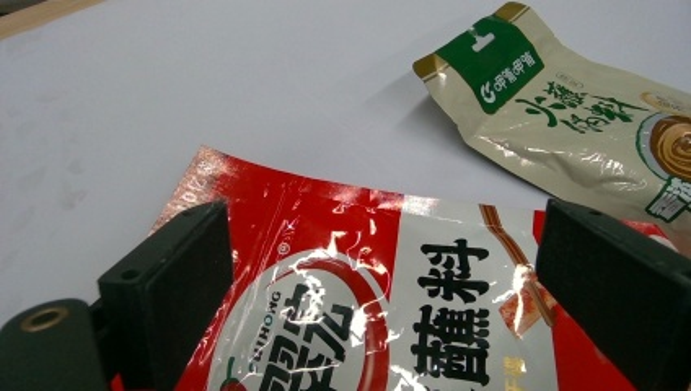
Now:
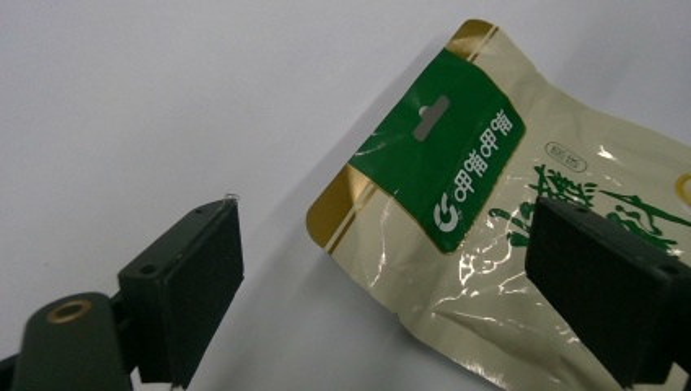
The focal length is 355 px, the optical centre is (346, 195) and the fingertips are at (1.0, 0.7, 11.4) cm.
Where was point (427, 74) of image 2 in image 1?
[483, 22]
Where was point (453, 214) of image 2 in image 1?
[493, 95]
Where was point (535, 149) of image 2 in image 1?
[549, 75]
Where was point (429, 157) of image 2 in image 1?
[480, 61]
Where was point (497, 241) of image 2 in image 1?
[520, 112]
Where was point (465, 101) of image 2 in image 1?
[504, 40]
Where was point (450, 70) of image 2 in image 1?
[496, 23]
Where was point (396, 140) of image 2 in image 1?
[462, 48]
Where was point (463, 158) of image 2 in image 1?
[501, 70]
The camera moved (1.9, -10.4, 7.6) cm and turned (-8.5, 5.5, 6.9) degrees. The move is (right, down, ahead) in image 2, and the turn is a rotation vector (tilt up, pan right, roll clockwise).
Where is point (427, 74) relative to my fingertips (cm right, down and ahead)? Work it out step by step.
Same point in image 1: (483, 22)
Lens distortion: small
With the camera's turn undone = (483, 22) rotated by (8.5, -5.5, -6.9) degrees = (430, -57)
Disparity in y = -57 − 74 = -131 px
Pixels from centre = -57 − 195 = -252 px
Depth = (focal length × move down − pixels from centre × move ahead) / disparity = (355 × (-10.4) − (-252) × 7.6) / (-131) = (-3692 − (-1915.2)) / (-131) = -1776.8 / (-131) = 13.6 cm
Right of the camera = (x − centre x) × depth / focal length = (427 − 346) × 13.6 / 355 = 3.1 cm
Down from the camera = (y − centre y) × depth / focal length = (74 − 195) × 13.6 / 355 = -4.6 cm
From the fingertips = (right, down, depth) − fingertips = (3.1, -4.6, 13.6) − (1.0, 0.7, 11.4) = (2.1, -5.3, 2.2) cm
Would closing now pinch that exact spot? no
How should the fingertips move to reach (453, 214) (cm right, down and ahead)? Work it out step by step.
Same point in image 1: (493, 95)
Lens distortion: small
With the camera's turn undone = (493, 95) rotated by (8.5, -5.5, -6.9) degrees = (445, 24)
Disparity in y = 24 − 214 = -190 px
Pixels from centre = 24 − 195 = -171 px
Depth = (focal length × move down − pixels from centre × move ahead) / disparity = (355 × (-10.4) − (-171) × 7.6) / (-190) = (-3692 − (-1299.6)) / (-190) = -2392.4 / (-190) = 12.6 cm
Right of the camera = (x − centre x) × depth / focal length = (453 − 346) × 12.6 / 355 = 3.8 cm
Down from the camera = (y − centre y) × depth / focal length = (214 − 195) × 12.6 / 355 = 0.7 cm
From the fingertips = (right, down, depth) − fingertips = (3.8, 0.7, 12.6) − (1.0, 0.7, 11.4) = (2.8, 0.0, 1.2) cm
Would closing now pinch that exact spot? maybe
